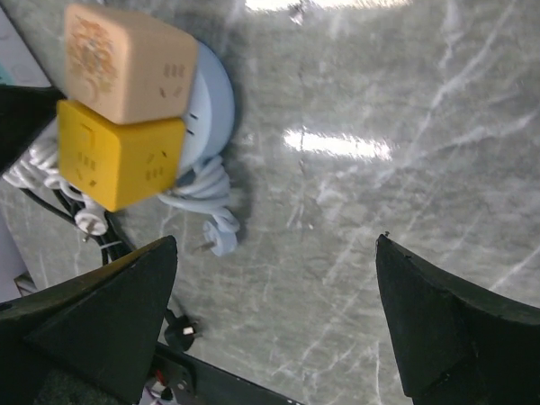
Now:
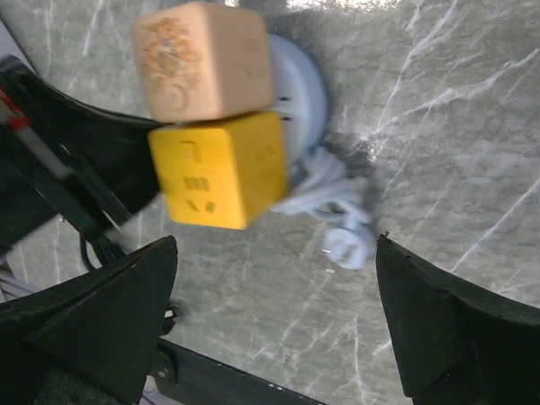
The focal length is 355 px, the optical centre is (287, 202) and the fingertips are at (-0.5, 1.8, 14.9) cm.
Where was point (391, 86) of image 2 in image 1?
[421, 122]
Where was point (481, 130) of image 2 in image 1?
[513, 167]
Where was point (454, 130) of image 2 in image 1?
[485, 167]
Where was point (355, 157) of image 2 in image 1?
[381, 189]
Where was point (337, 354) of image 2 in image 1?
[358, 375]
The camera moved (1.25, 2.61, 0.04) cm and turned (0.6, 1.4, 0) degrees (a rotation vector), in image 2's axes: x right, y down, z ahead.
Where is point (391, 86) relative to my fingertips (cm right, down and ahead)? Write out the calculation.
In image 1: (421, 122)
Lens distortion: small
Corrected for the turn = (421, 122) rotated by (-0.6, -1.4, 0) degrees = (411, 127)
Disparity in y = 127 - 86 = 41 px
Pixels from centre = 127 - 202 = -75 px
Depth = (focal length * move down - pixels from centre * move ahead) / disparity = (355 * 2.61 - (-75) * 0.04) / 41 = (926.55 - (-3)) / 41 = 929.55 / 41 = 22.7 cm
Right of the camera: about 6.8 cm
Down from the camera: about -7.5 cm
From the fingertips = (right, down, depth) - fingertips = (6.8, -7.5, 22.7) - (-0.5, 1.8, 14.9) = (7.3, -9.3, 7.8) cm
Between the fingers? no
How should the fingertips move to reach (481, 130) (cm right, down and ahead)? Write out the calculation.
In image 1: (513, 167)
Lens distortion: small
Corrected for the turn = (513, 167) rotated by (-0.6, -1.4, 0) degrees = (501, 171)
Disparity in y = 171 - 130 = 41 px
Pixels from centre = 171 - 202 = -31 px
Depth = (focal length * move down - pixels from centre * move ahead) / disparity = (355 * 2.61 - (-31) * 0.04) / 41 = (926.55 - (-1.24)) / 41 = 927.79 / 41 = 22.6 cm
Right of the camera: about 12.6 cm
Down from the camera: about -4.7 cm
From the fingertips = (right, down, depth) - fingertips = (12.6, -4.7, 22.6) - (-0.5, 1.8, 14.9) = (13.1, -6.5, 7.7) cm
Between the fingers? no
